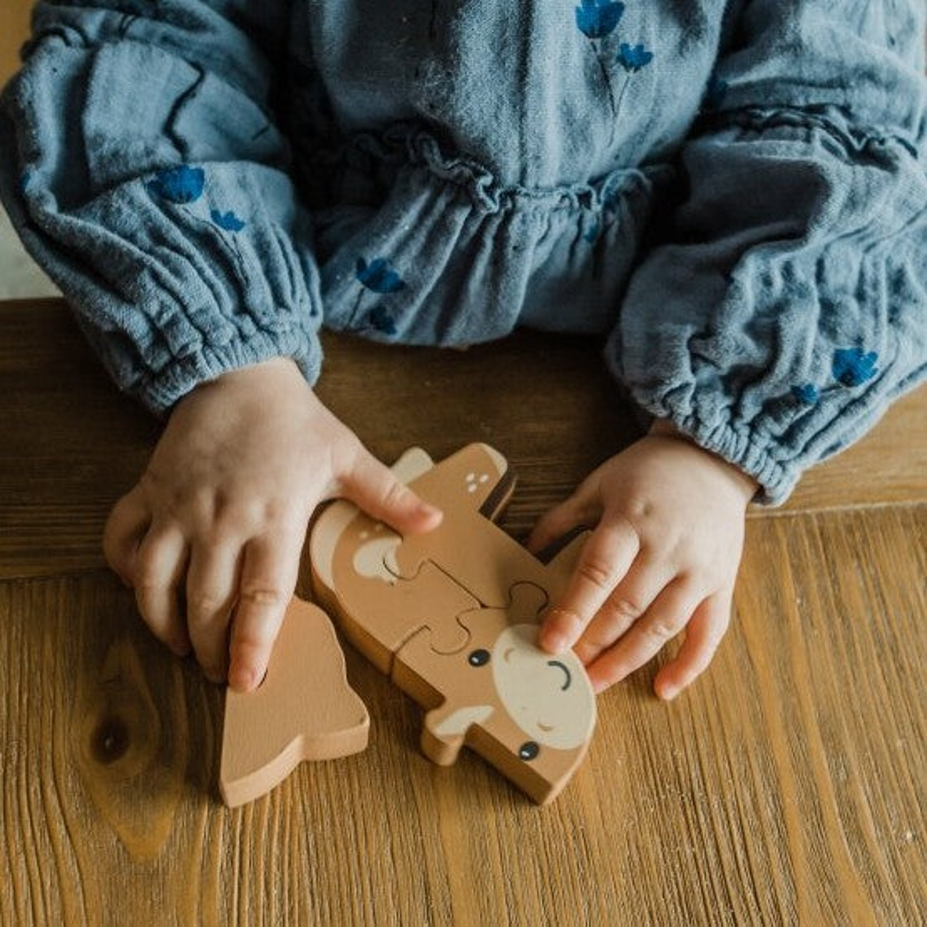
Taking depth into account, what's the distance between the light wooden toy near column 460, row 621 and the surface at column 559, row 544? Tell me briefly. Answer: I'd say 4.8 cm.
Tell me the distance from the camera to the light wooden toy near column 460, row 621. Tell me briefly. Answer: The depth is 50.9 cm.
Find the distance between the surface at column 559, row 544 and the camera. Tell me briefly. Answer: 53.5 cm from the camera.
